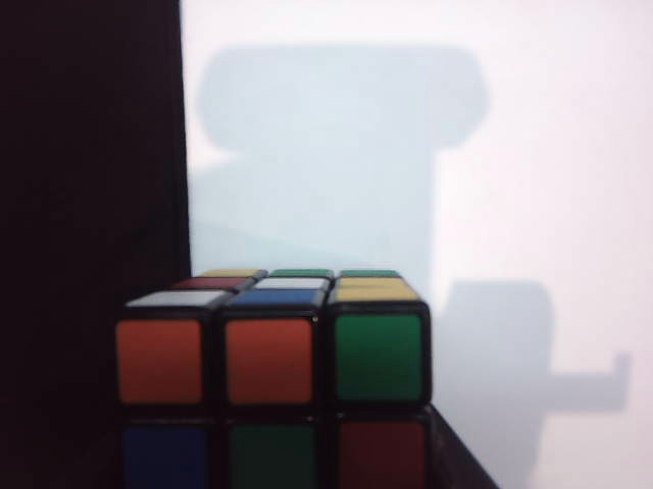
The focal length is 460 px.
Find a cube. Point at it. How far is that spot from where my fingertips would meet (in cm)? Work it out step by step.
Where the fingertips would meet: at (289, 423), depth ≈ 9.6 cm
Cube: at (268, 323), depth ≈ 8.1 cm
Forward = object depth - fingertip depth = 8.1 - 9.6 = -1.5 cm
Right of the fingertips ≈ -0.2 cm
Down from the fingertips ≈ -2.3 cm
Straight-line distance = √(forward² + right² + down²) = √((-1.5)² + (-0.2)² + (-2.3)²) = 2.8 cm
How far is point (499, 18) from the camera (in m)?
0.134
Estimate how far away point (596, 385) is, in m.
0.144
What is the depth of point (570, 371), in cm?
14.4
